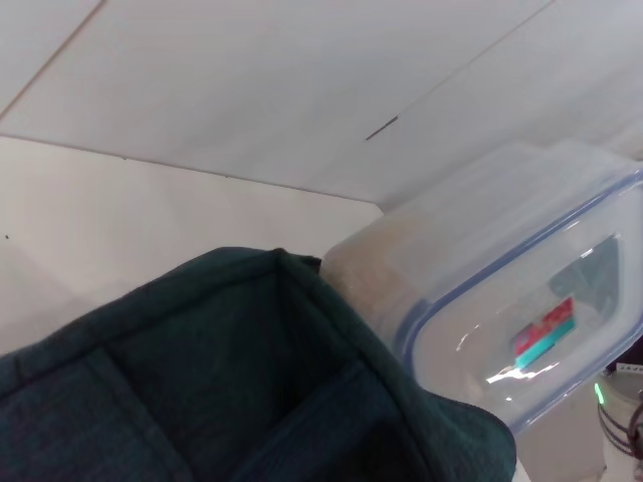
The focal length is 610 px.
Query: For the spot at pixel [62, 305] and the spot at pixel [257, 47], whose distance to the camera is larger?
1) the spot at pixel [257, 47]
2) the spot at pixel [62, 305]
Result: 1
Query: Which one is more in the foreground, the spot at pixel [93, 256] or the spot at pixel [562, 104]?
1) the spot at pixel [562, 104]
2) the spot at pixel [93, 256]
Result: 2
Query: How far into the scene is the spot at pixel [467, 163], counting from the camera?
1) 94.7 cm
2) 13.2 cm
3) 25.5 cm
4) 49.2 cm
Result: 1
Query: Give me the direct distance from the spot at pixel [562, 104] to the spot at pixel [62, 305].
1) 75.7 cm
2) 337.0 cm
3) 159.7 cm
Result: 1
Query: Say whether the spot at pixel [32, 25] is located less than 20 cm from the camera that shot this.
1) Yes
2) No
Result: 2
